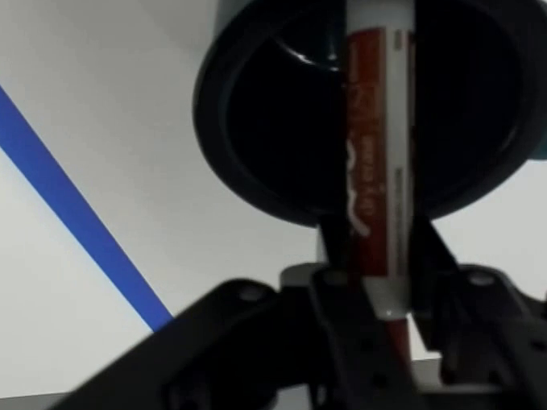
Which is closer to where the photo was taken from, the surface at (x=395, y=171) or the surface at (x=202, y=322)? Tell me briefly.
Closer: the surface at (x=202, y=322)

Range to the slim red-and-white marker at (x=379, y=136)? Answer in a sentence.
It's about 6.0 inches away.

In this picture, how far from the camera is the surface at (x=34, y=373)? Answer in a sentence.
Its depth is about 20.4 inches.

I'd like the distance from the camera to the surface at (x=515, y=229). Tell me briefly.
Roughly 13.7 inches from the viewpoint.

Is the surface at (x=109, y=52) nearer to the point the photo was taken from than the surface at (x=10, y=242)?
Yes.

